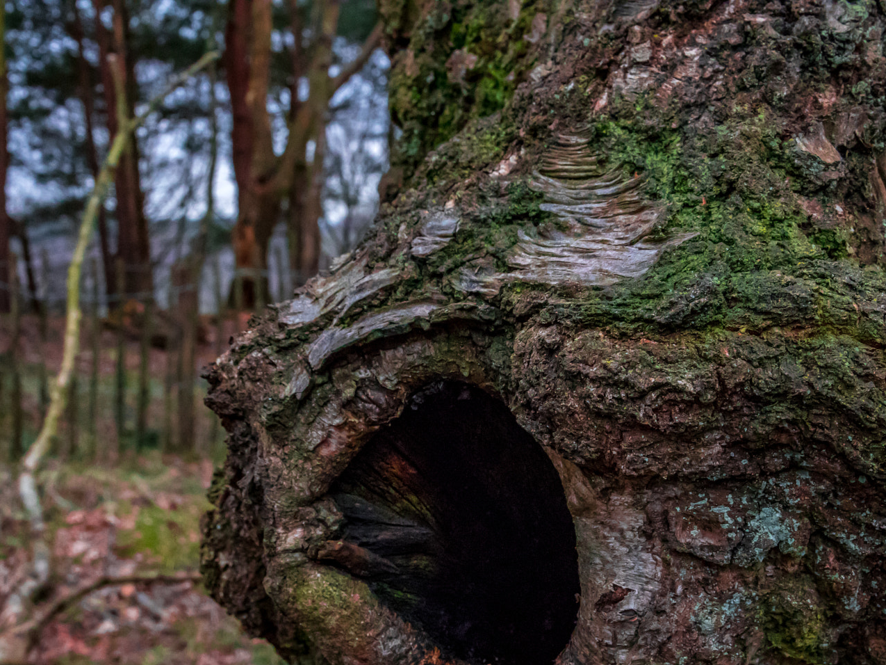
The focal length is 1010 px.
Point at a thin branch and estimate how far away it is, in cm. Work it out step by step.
Pixel: (71, 282)
Edges: (33, 525), (203, 55)
Size in the image = sqrt((203 - 33)^2 + (525 - 55)^2) = 500 px
Real size: about 150.0 cm
Distance = focal length * real size / size in the image = 1010 * 150.0 / 500 = 303.0 cm
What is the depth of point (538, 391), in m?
0.870
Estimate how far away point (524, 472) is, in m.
0.990
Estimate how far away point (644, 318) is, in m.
0.861
